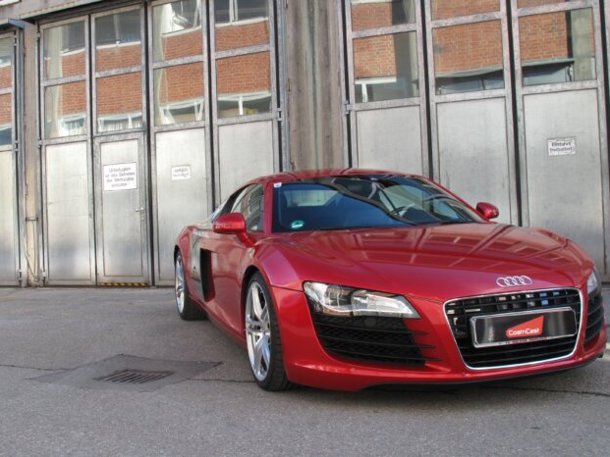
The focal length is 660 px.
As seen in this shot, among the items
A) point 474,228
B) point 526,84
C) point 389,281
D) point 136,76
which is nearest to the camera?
point 389,281

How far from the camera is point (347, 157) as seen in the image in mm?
9986

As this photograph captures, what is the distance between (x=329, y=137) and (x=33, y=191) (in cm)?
589

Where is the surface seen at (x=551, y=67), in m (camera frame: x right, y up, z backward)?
(3.40, 2.23, -9.33)

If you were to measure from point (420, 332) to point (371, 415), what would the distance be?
0.51m

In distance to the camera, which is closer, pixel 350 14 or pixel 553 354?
pixel 553 354

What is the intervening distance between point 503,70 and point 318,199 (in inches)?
228

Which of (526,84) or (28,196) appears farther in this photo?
(28,196)

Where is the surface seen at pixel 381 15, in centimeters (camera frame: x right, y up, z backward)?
(114, 320, -997)

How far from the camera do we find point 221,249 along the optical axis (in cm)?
506

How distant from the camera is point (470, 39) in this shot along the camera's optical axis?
31.6 feet

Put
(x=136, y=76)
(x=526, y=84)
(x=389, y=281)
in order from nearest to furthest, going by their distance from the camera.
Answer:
(x=389, y=281), (x=526, y=84), (x=136, y=76)

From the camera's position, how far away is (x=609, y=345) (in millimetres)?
4932

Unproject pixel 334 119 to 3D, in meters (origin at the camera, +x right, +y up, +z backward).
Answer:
(0.44, 1.66, -10.02)

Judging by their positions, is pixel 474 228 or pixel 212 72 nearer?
pixel 474 228

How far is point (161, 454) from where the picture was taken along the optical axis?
297 centimetres

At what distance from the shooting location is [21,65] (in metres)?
12.2

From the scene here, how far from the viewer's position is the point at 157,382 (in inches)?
173

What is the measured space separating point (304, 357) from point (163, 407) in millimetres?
904

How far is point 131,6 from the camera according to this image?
1142 cm

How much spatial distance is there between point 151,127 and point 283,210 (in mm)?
7157

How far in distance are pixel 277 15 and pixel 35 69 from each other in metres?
4.92

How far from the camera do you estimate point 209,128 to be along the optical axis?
10.8m
